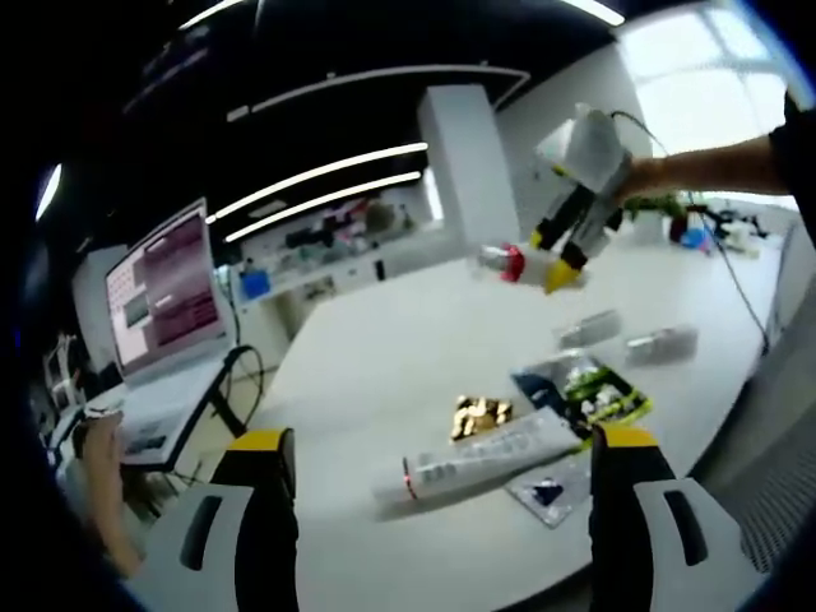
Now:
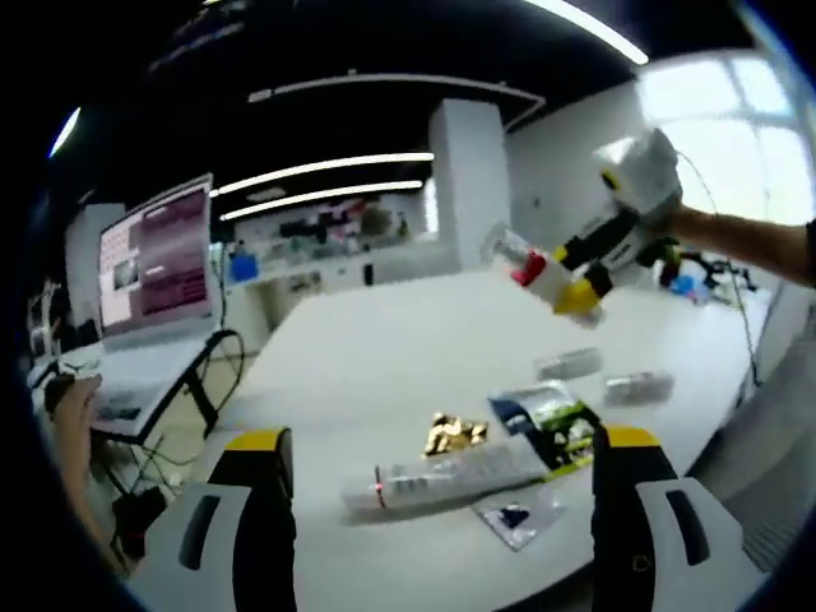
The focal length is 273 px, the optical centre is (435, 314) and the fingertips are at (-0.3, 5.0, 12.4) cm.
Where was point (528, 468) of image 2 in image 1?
[558, 441]
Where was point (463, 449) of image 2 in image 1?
[489, 430]
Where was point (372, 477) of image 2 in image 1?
[401, 469]
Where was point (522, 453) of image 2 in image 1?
[549, 426]
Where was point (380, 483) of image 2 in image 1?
[409, 475]
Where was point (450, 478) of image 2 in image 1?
[479, 461]
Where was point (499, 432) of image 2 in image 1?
[524, 408]
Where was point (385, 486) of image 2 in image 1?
[414, 477]
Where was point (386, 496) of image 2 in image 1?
[416, 487]
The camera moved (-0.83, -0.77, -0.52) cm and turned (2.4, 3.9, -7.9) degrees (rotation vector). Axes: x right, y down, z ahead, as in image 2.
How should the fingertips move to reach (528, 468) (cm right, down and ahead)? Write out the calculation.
Same point in image 1: (558, 441)
Lens distortion: too large to triangulate
Depth ≈ 21.1 cm
Right of the camera ≈ 8.5 cm
Down from the camera ≈ 14.1 cm
From the fingertips = (right, down, depth) - fingertips = (8.5, 14.1, 21.1) - (-0.3, 5.0, 12.4) = (8.8, 9.1, 8.7) cm
Between the fingers? no
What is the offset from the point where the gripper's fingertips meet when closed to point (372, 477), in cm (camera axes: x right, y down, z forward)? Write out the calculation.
Same point in image 1: (401, 469)
Lens distortion: too large to triangulate
Depth ≈ 20.1 cm
Right of the camera ≈ -5.4 cm
Down from the camera ≈ 14.1 cm
From the fingertips = (right, down, depth) - fingertips = (-5.4, 14.1, 20.1) - (-0.3, 5.0, 12.4) = (-5.1, 9.1, 7.7) cm
Between the fingers? no
